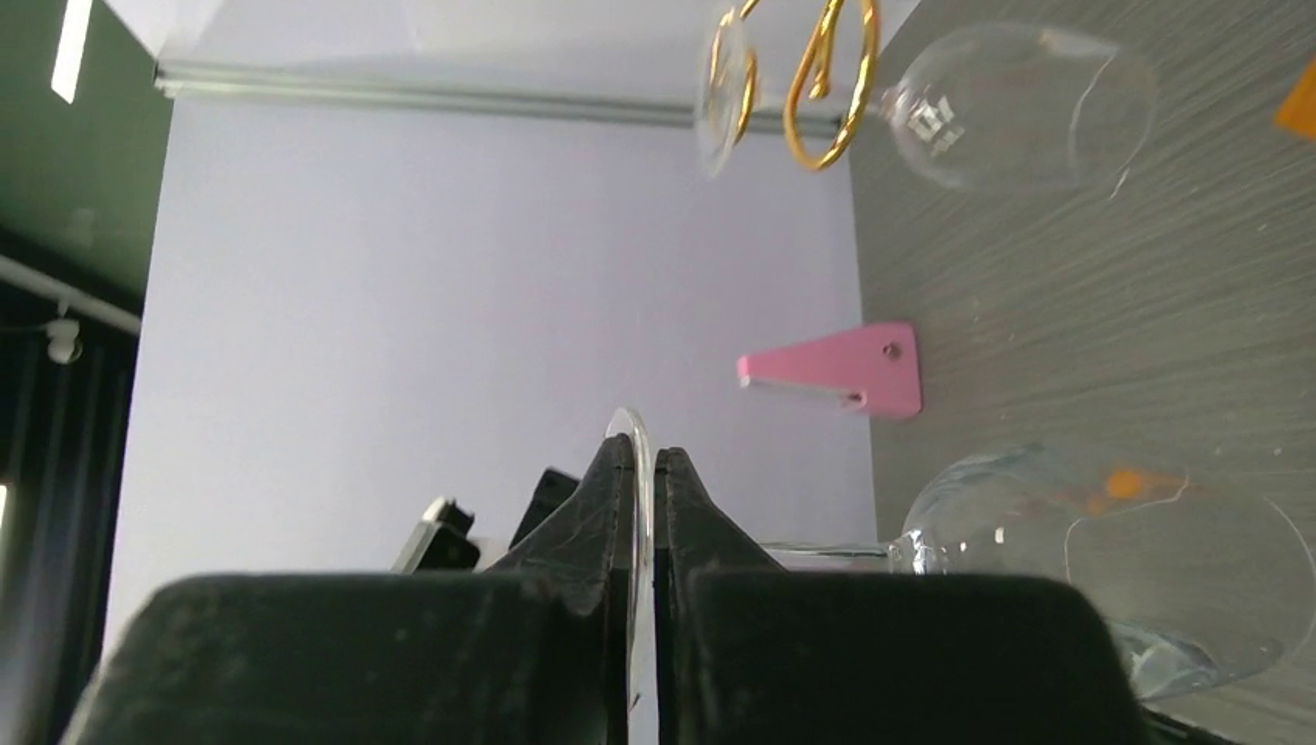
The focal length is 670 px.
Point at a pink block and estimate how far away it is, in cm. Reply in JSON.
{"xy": [857, 365], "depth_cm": 75.5}
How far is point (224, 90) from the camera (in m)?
0.867
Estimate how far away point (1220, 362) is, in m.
0.411
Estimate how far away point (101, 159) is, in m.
1.780
